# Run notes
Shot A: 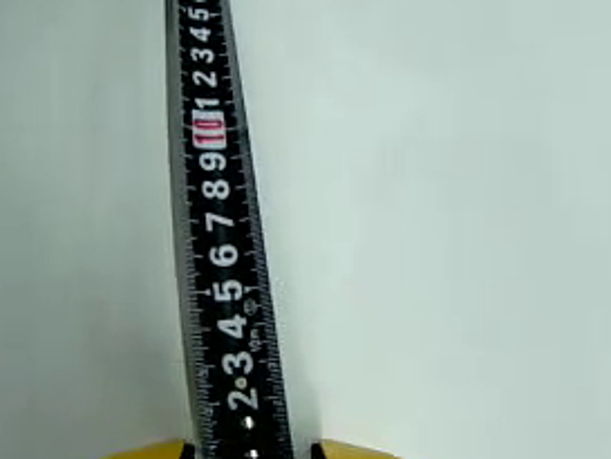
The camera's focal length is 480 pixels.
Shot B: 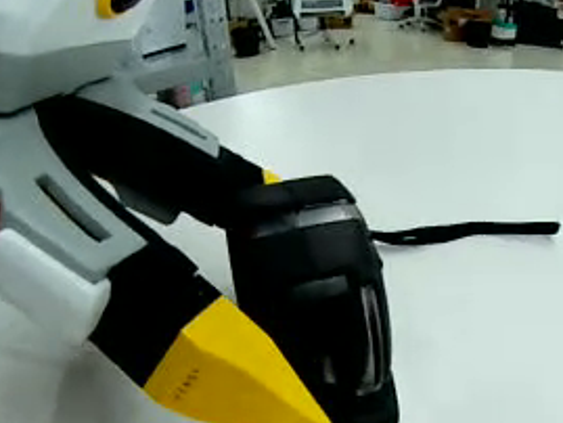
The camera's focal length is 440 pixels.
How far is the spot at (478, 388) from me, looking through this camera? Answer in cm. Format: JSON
{"estimate_cm": 16.0}
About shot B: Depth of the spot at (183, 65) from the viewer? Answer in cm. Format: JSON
{"estimate_cm": 92.3}
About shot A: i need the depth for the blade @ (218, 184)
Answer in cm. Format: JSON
{"estimate_cm": 13.0}
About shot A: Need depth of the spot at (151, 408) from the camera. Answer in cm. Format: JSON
{"estimate_cm": 12.6}
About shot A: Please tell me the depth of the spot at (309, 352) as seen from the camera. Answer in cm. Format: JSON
{"estimate_cm": 13.7}
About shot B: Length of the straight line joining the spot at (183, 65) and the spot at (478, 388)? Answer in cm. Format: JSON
{"estimate_cm": 91.0}
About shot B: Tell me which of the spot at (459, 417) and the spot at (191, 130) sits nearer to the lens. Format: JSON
{"estimate": "spot at (459, 417)"}
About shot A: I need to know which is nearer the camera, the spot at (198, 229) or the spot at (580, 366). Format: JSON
{"estimate": "spot at (198, 229)"}
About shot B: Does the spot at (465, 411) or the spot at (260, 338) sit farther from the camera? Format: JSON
{"estimate": "spot at (465, 411)"}
